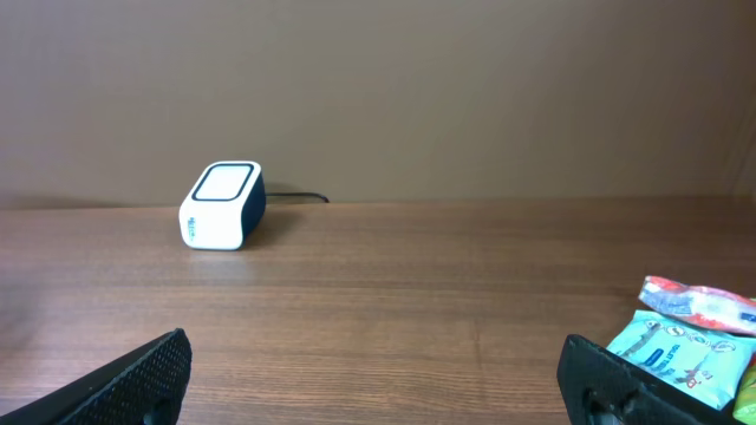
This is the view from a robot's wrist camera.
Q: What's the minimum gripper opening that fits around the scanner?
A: A grasp on the scanner requires a jaw opening of about 113 millimeters.
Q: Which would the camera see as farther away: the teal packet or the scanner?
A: As for the teal packet and the scanner, the farther away is the scanner.
